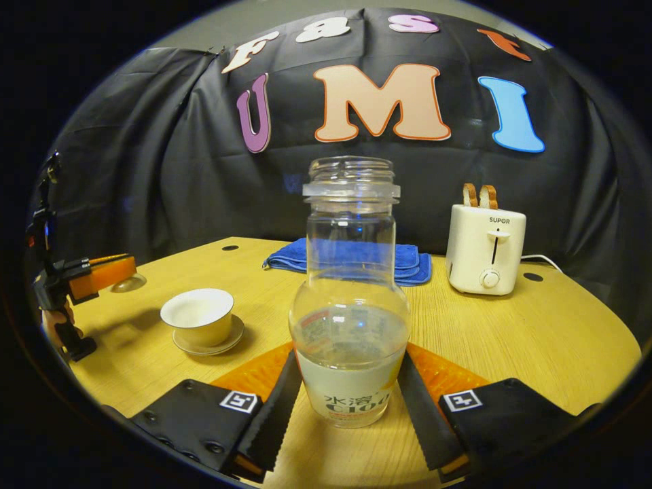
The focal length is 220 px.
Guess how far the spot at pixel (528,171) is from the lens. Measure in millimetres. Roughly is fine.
About 332 mm.

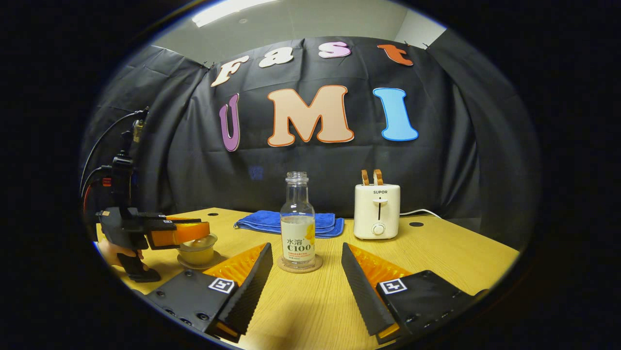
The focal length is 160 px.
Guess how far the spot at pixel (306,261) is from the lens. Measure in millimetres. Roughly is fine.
About 243 mm.

